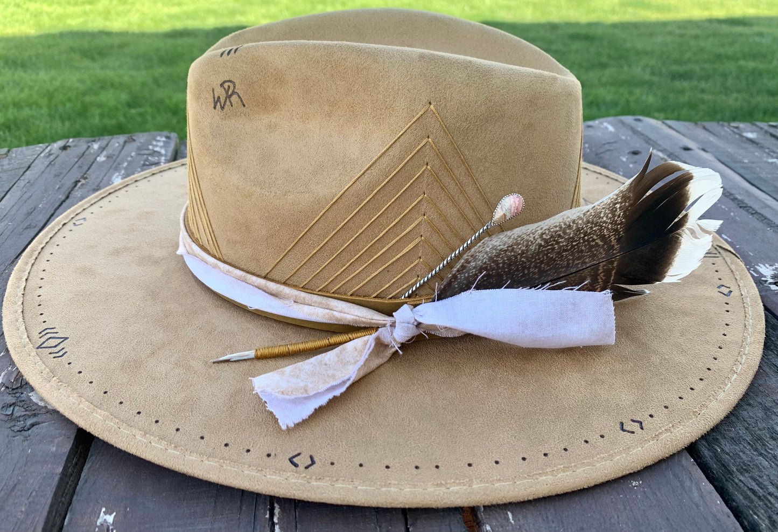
Question: How distant is the brown and white feather at [604, 240] from the hat crown at [372, 146]? Roughly is fine.
Answer: Roughly 12 centimeters

Question: How far away does the surface at [123, 380] sit from the point where this was shot? Roughly is fine.
Answer: Roughly 38 centimeters

Question: The brown and white feather at [604, 240] is how far from the camera? Roughly is fine.
Answer: Roughly 39 centimeters

Question: Has the surface at [726, 292] got more than 30 centimeters of space between it and the camera? True or false?
Answer: True

Question: Let me know the depth of the hat crown. Roughly is fine.
Answer: Roughly 37 centimeters

